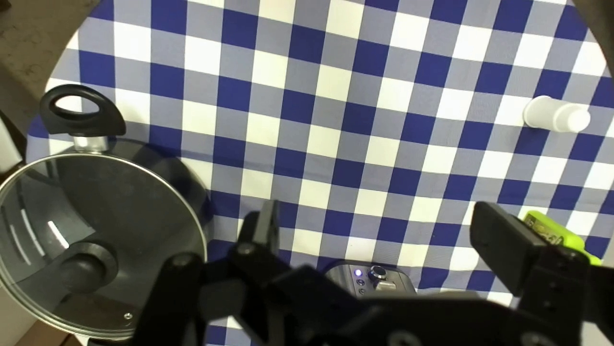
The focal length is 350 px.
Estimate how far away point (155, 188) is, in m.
0.405
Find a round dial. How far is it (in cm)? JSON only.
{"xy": [378, 272], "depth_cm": 51.5}
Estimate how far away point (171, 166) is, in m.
0.456
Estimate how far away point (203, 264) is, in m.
0.109
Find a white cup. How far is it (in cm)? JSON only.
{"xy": [551, 115], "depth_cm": 45.6}
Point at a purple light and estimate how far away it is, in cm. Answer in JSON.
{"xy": [358, 273], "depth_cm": 52.3}
